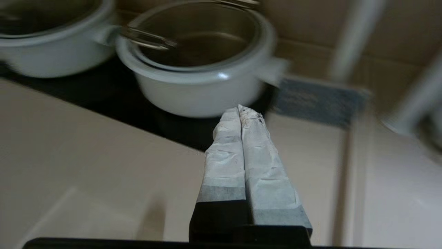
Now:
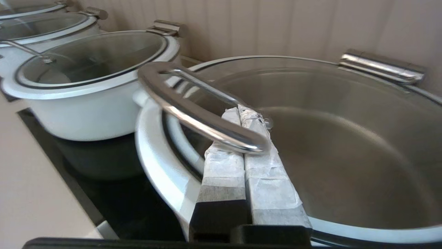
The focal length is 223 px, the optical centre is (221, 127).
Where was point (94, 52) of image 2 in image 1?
[34, 10]
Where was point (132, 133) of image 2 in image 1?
[94, 68]
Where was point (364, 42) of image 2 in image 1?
out of view
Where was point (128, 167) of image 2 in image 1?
[100, 86]
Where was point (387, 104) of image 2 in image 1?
[241, 20]
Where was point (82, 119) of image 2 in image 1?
[56, 59]
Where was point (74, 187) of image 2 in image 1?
[67, 103]
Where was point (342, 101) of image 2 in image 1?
[222, 23]
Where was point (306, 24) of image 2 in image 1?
out of view
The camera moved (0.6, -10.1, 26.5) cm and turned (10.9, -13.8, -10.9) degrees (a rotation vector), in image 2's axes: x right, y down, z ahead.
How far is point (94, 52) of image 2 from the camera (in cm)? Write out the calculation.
Match in image 1: (34, 10)
Lens distortion: small
Without the rotation = (34, 10) rotated by (-10.9, 13.8, 10.9) degrees = (137, 50)
Parallax in x = 137 − 94 = 43 px
Pixels from centre = 137 − 221 = -84 px
Depth = (focal length × move right − pixels from centre × move ahead) ÷ parallax = (223 × 0.6 − (-84) × 26.5) ÷ 43 = (133.8 − (-2226)) ÷ 43 = 2359.8 ÷ 43 = 54.9 cm
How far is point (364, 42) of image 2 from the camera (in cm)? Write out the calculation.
Match in image 1: out of view, so can't triangulate
Depth ≈ 35.5 cm
